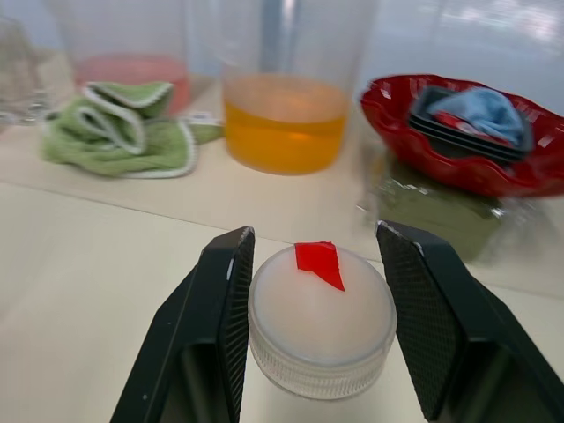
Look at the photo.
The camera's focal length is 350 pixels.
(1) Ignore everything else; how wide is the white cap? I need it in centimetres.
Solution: 3.2
